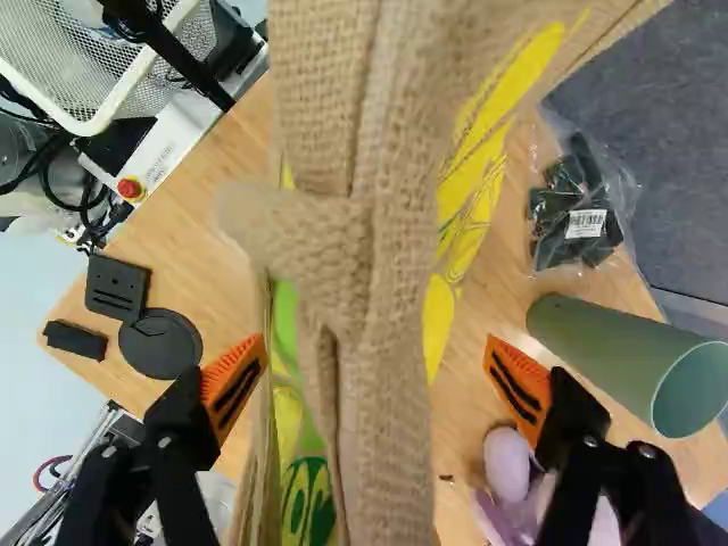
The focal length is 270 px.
- dist the point at [182, 418] to the point at [82, 391] (millimetres)? Roughly is fine. Tell me briefly.
- Somewhere around 1441 millimeters.
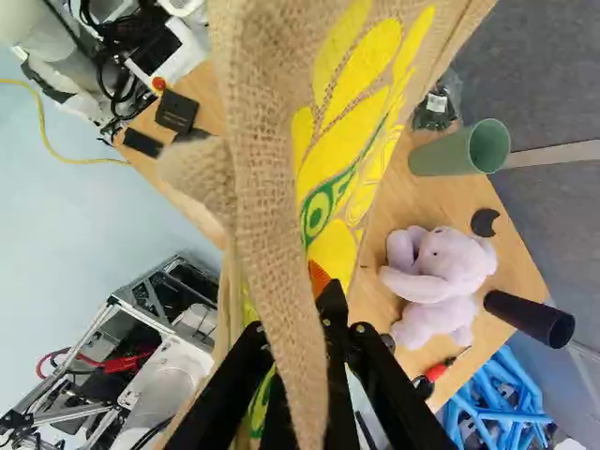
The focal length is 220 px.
- dist the point at [173, 115] to the point at [401, 434] (millimetres)? Roughly is fine. Tell me briefly.
- Somewhere around 525 millimeters.
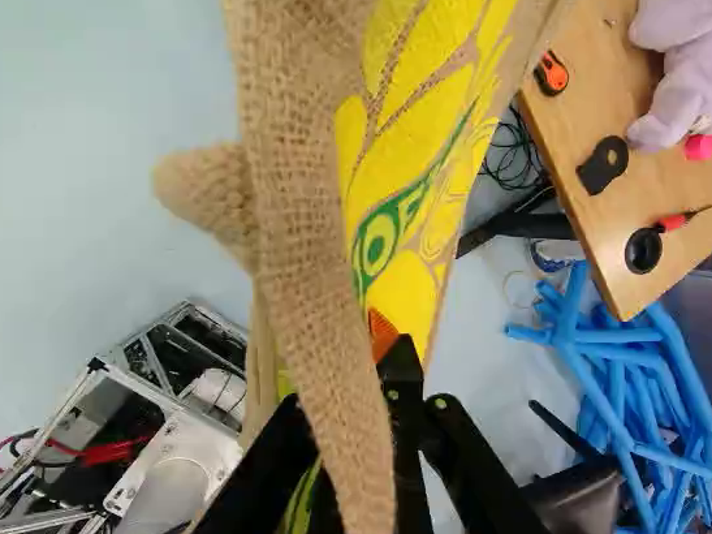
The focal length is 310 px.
- dist the point at [660, 427] to the point at [165, 116] (millimetres)? Roughly is fine. Tell me briefly.
- Somewhere around 2607 millimeters.
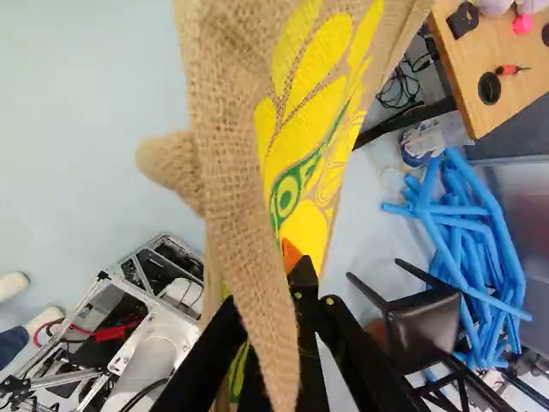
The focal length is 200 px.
- dist the point at [121, 204] to the point at [213, 348] (millimetres)? Roughly is fine. Tell me briefly.
- Somewhere around 1196 millimeters.
